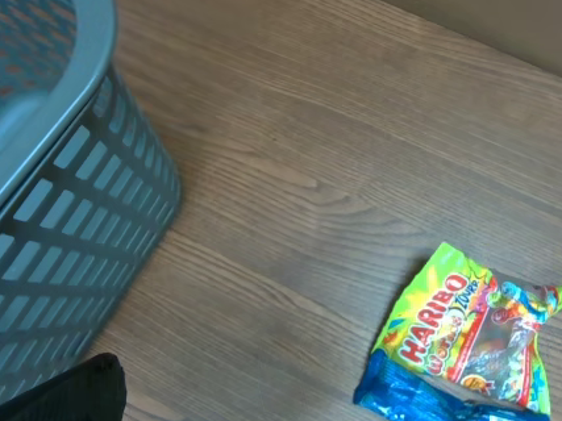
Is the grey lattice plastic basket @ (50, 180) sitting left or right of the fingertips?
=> Left.
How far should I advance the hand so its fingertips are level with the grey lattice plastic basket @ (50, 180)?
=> 152 mm.
